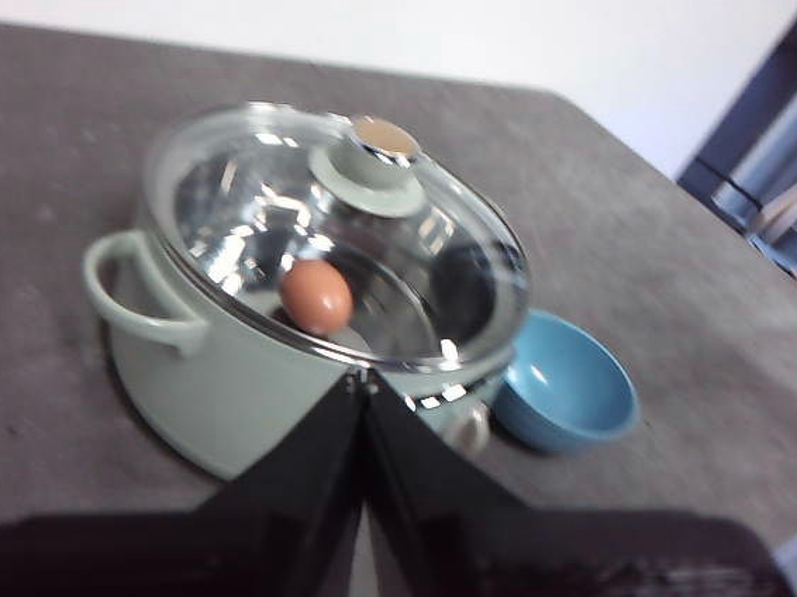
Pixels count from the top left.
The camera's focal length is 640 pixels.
Is the gripper's aim off the lid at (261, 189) by no more than 4cm?
Nope.
If the hand keeps moving straight where it points, how far until the fingertips are level with the lid (centimetres)? Leave out the unit.
31.4
gripper to the brown egg: go left or go right?
left
